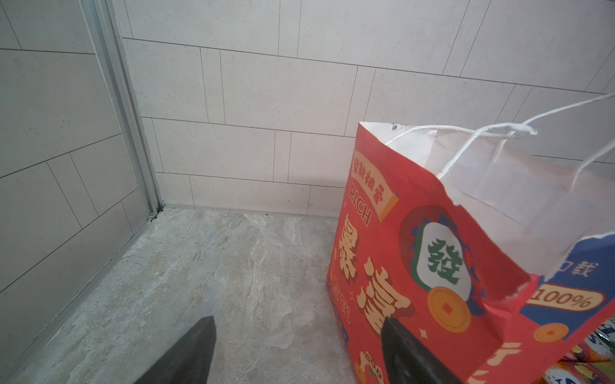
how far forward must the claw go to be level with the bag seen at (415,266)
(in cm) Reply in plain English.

5.6 centimetres more.

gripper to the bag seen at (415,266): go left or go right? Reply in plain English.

My answer: right.

